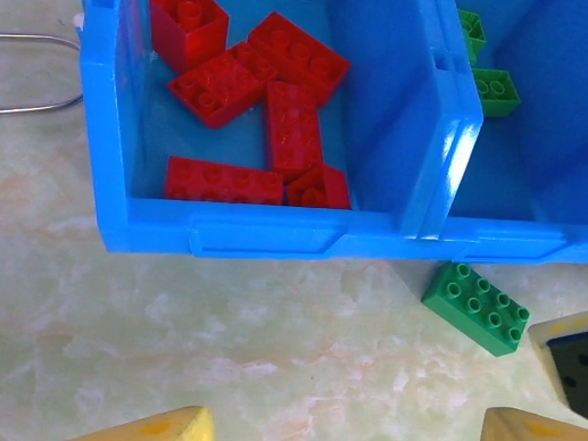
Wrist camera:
(1) Q: lateral offset of the blue tray at (561, 177) from the end effector's fingertips.
Solution: Roughly 15.4 cm right.
(2) Q: lateral offset of the green brick at (460, 296) from the end effector's fingertips.
Solution: Roughly 6.9 cm right.
(3) Tell me whether the jaws would still fall short of the blue tray at (561, 177) once pushed 10 cm along their axis. (yes/no)
Solution: yes
(4) In the direction the gripper is pointing, how far off is the green brick at (460, 296)?
Solution: Looks like 16.5 cm.
